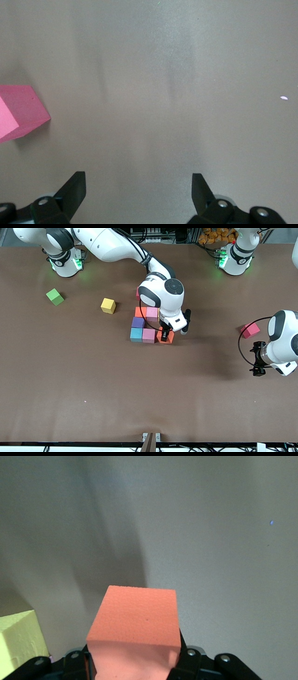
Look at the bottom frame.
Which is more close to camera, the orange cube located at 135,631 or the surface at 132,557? It looks like the orange cube located at 135,631 is nearer.
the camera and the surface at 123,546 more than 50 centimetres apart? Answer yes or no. No.
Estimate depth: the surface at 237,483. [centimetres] About 23.5 centimetres.
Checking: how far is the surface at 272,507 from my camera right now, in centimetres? Close to 24.6 centimetres.
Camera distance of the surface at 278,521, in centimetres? Estimated at 25.1 centimetres.
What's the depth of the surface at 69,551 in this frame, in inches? Around 8.6 inches.
